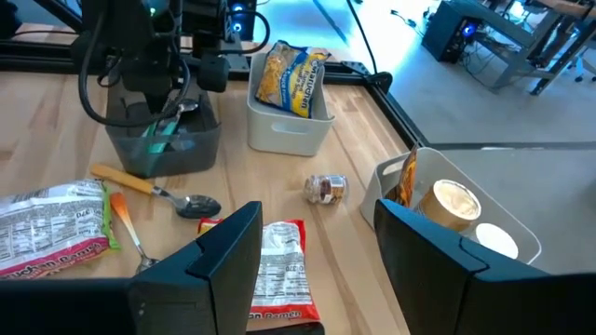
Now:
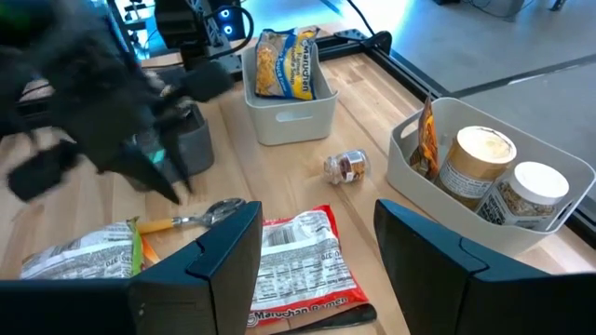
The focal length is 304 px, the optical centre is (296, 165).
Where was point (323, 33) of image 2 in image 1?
[332, 58]
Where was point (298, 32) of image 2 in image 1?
[311, 51]
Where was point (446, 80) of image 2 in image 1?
[428, 131]
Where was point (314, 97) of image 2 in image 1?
[310, 115]
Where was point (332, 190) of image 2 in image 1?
[308, 207]
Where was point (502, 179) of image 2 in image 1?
[464, 233]
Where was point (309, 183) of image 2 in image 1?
[288, 196]
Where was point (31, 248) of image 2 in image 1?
out of view
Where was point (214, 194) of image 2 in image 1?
[193, 183]
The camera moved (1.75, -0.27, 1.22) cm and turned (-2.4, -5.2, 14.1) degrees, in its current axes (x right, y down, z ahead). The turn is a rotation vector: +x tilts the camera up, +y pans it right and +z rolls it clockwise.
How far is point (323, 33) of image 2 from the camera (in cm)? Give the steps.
Match in image 1: (332, 58)
Lens distortion: small
Corrected for the turn = (332, 58) rotated by (2.4, 5.2, -14.1) degrees = (331, 33)
Shift in x = 331 − 323 = 8 px, too small to triangulate
Depth by eye ≈ 74.6 cm
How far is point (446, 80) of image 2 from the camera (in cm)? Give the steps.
Match in image 1: (428, 131)
Lens distortion: small
Corrected for the turn = (428, 131) rotated by (2.4, 5.2, -14.1) degrees = (448, 80)
Shift in x = 448 − 446 = 2 px, too small to triangulate
Depth by eye ≈ 210.7 cm
